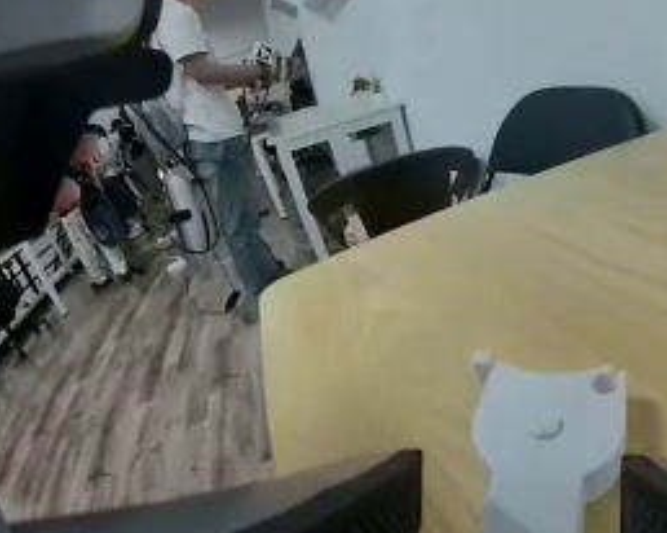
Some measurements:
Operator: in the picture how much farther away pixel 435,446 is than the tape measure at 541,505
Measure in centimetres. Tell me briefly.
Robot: by 5.5 centimeters
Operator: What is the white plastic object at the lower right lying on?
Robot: A yellow table
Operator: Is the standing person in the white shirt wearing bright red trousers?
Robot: No, the standing person's trousers are blue.
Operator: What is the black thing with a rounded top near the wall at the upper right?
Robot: It is a black chair.
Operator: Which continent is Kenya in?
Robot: Africa
